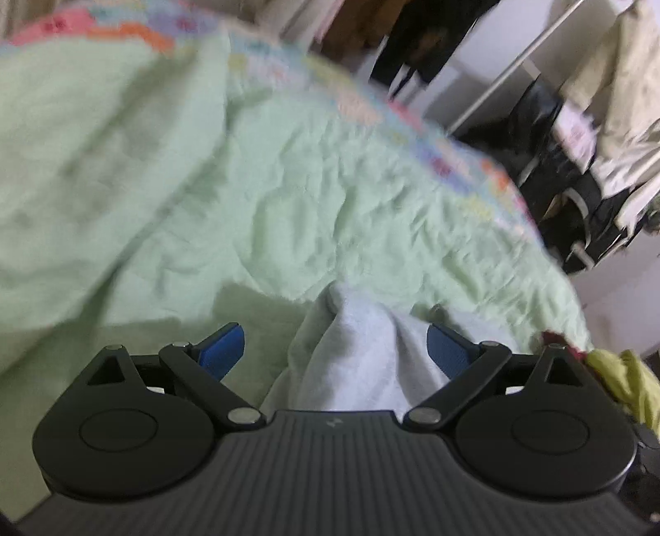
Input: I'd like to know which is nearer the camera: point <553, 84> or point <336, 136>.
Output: Point <336, 136>
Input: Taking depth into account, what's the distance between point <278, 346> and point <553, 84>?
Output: ~139.2 cm
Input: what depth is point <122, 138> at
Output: ~14.0 cm
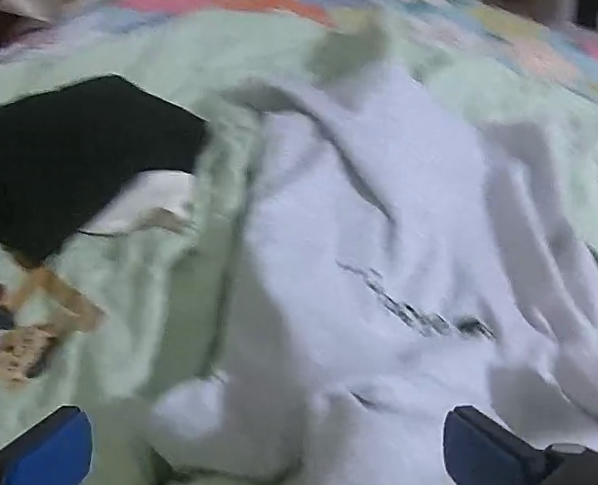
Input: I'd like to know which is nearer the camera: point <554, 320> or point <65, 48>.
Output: Point <554, 320>
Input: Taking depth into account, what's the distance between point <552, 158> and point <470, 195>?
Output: ~13.6 cm
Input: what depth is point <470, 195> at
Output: ~59.2 cm
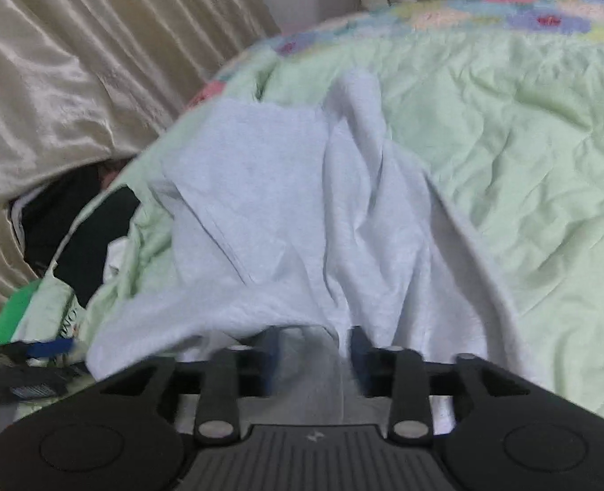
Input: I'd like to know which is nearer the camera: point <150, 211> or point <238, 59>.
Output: Point <150, 211>
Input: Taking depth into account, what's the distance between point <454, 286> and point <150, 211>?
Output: ~35.5 cm
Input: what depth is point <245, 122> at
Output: ~36.8 cm
